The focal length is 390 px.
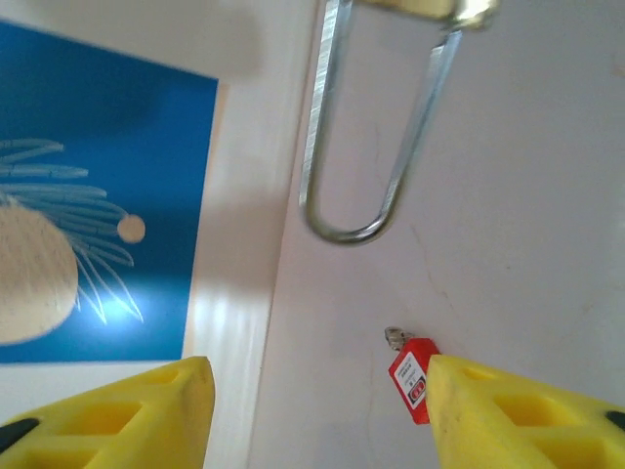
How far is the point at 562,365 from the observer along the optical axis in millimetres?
199

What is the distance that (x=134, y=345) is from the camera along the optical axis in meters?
0.540

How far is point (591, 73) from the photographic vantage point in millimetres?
202

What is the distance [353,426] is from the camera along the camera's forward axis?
366 mm

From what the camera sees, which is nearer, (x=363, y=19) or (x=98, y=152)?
(x=363, y=19)

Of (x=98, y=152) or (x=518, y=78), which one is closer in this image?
(x=518, y=78)

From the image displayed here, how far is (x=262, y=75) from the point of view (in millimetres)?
568

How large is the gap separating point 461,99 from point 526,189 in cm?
9.5

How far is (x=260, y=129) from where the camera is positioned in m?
0.576

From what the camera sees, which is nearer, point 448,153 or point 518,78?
point 518,78

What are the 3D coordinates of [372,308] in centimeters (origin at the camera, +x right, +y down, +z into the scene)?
(5.6, 7.0, 36.0)

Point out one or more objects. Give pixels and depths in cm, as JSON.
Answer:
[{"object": "shackle", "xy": [366, 127], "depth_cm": 40.7}]

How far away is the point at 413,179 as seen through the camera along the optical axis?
1.071ft

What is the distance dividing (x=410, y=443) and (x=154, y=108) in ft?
1.617

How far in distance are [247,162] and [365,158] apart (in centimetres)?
23.3

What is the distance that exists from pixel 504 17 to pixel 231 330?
0.516 metres

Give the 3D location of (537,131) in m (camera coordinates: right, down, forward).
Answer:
(0.134, -0.061, 0.227)

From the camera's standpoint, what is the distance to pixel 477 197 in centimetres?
26.3
